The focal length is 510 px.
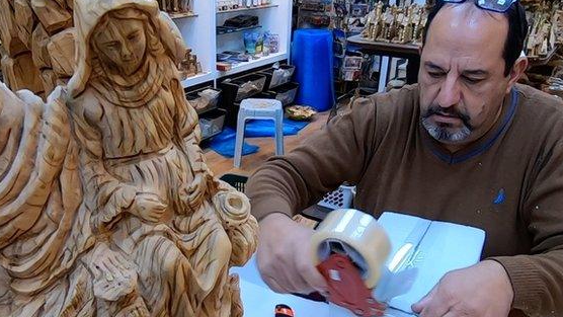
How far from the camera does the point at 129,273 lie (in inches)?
32.6

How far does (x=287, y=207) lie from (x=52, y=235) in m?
0.74

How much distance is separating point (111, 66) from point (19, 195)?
0.86ft

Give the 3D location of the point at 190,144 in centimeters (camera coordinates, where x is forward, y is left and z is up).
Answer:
(101, 18, 3)

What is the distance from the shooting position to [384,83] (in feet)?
19.0

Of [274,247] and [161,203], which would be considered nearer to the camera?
[161,203]

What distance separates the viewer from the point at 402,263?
3.53ft

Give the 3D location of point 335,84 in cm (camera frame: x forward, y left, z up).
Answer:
(672, -68, 93)

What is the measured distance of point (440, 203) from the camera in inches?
63.2

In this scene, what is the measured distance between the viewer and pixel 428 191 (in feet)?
5.34

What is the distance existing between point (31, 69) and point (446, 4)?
112 cm

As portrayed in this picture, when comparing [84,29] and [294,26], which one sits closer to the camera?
[84,29]

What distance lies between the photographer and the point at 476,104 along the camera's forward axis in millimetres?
1462

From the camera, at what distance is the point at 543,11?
12.0ft

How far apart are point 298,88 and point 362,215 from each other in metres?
5.58

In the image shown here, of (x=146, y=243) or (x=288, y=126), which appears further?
(x=288, y=126)

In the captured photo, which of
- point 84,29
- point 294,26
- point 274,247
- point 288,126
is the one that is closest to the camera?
point 84,29

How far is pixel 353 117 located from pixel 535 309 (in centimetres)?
82

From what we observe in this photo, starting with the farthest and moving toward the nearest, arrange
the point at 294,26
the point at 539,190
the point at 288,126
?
1. the point at 294,26
2. the point at 288,126
3. the point at 539,190

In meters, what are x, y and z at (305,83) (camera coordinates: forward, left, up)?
(6.32, -0.27, 0.89)

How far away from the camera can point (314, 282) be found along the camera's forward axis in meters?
0.98

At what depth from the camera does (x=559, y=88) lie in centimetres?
389

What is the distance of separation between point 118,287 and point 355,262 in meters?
0.39
